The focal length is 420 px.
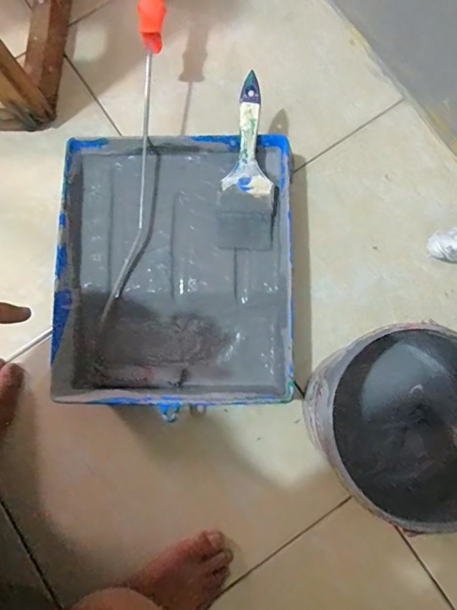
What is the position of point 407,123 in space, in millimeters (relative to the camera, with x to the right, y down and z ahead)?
(263, -267, 617)

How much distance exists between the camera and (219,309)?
56.3cm

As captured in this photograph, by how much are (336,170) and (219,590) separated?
0.574m

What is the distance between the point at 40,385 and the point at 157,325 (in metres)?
0.175

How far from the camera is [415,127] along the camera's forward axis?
616mm

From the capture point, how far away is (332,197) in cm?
60.5

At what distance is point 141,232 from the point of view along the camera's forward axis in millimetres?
561

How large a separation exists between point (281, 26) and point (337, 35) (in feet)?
0.290

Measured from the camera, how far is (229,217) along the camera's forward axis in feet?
1.806

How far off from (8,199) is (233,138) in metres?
0.350

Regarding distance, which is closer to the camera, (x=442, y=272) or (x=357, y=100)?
(x=442, y=272)

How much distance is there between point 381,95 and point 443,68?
0.283ft

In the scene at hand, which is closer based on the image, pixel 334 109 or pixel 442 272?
pixel 442 272

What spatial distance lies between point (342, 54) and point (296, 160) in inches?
7.72

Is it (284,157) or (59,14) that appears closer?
(284,157)

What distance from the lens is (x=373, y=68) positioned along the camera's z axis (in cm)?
64.7

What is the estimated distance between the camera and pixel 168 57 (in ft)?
2.113

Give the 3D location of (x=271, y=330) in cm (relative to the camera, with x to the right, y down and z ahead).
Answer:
(5.6, 3.3, 55.3)

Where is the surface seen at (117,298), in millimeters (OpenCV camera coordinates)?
(-145, -9, 558)

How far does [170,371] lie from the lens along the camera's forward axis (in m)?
0.553

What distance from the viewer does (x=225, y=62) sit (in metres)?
0.640
